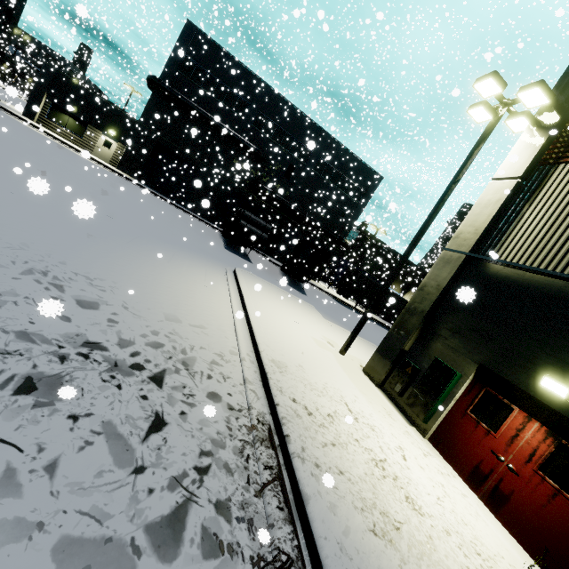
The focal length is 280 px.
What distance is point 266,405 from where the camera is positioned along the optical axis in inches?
198

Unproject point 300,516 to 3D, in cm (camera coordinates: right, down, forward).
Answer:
(18, 268, 328)

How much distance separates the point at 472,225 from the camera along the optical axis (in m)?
8.73

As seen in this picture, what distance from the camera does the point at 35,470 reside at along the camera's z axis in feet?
7.89

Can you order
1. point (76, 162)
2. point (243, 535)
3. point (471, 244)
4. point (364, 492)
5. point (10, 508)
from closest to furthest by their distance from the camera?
point (10, 508) → point (243, 535) → point (364, 492) → point (471, 244) → point (76, 162)

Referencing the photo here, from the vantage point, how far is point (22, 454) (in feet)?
8.05

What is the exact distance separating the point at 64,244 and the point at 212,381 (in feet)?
16.4

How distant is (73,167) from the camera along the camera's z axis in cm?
1683

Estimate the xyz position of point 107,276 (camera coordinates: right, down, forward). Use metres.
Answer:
(-3.97, -0.17, 6.38)

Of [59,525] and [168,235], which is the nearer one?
[59,525]

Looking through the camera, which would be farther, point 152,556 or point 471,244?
point 471,244

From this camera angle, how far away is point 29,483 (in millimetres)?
2305

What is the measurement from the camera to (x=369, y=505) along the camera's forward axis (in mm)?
3855

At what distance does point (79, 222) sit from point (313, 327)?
29.1 ft

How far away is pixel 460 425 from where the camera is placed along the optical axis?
6762 millimetres

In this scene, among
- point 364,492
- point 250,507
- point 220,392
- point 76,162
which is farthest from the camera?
point 76,162

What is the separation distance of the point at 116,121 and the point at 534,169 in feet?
105

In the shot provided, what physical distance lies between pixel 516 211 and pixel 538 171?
4.16 feet

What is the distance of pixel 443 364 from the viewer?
7461 millimetres

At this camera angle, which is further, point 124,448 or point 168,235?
point 168,235

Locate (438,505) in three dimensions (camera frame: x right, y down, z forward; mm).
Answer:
(2597, 3719, 4789)

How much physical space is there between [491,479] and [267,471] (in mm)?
5194

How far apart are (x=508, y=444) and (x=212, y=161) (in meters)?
31.2
